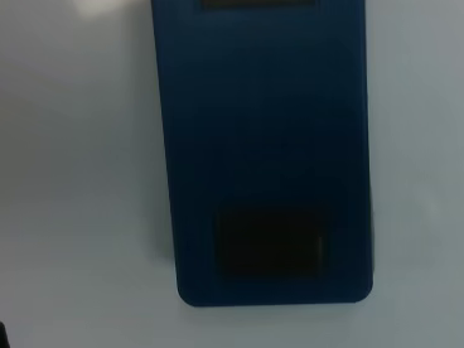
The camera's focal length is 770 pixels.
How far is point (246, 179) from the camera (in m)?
0.200
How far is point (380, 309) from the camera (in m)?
0.229
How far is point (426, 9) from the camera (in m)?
0.215
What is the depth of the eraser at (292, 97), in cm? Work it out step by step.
True span ~ 5.3 cm
Edge pixels: (160, 101), (366, 95)
Span in pixels = sqrt((366 - 160)**2 + (101 - 95)**2) = 206 px
Distance from the camera = focal length * true span / span in pixels = 770 * 5.3 / 206 = 19.8 cm
